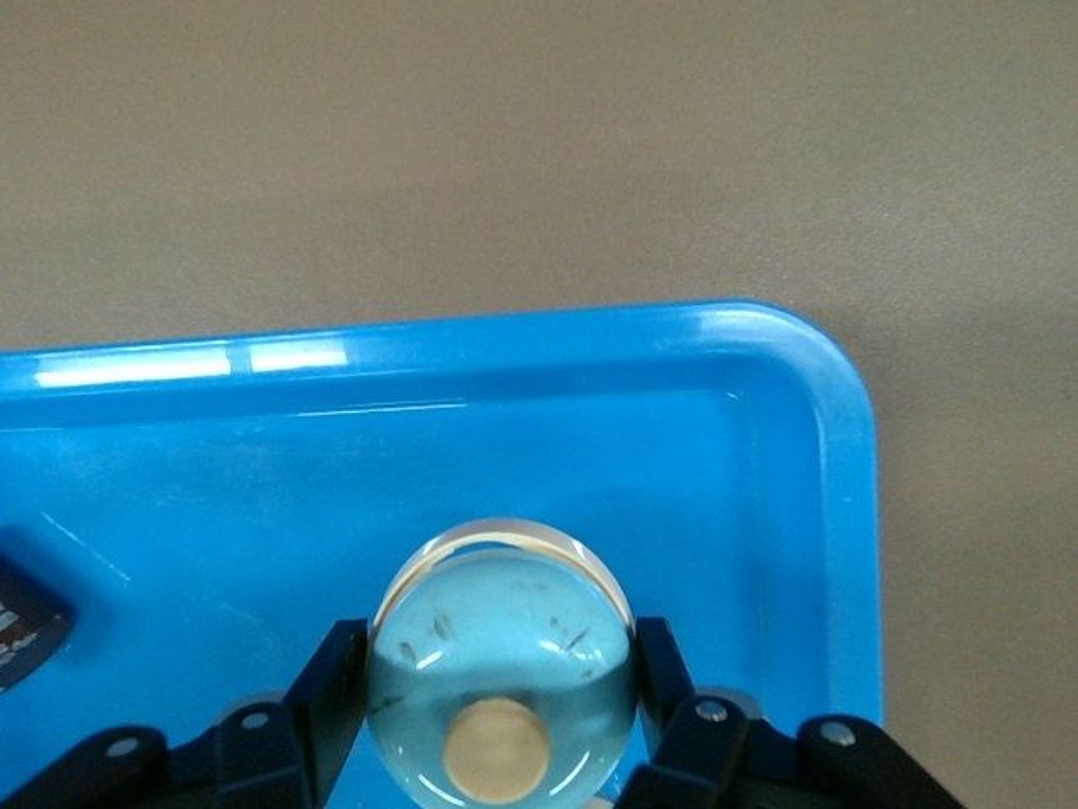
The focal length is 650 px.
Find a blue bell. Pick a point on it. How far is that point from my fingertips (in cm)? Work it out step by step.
Where the fingertips would meet: pixel (500, 644), depth: about 16.4 cm
Blue bell: pixel (502, 666), depth: about 11.9 cm
Forward = object depth - fingertip depth = 11.9 - 16.4 = -4.5 cm
Right of the fingertips: about 0.3 cm
Down from the fingertips: about -1.2 cm
Straight-line distance = sqrt(forward^2 + right^2 + down^2) = sqrt((-4.5)^2 + 0.3^2 + (-1.2)^2) = 4.7 cm
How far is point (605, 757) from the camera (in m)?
0.125
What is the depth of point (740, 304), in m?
0.161
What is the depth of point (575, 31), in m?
0.192
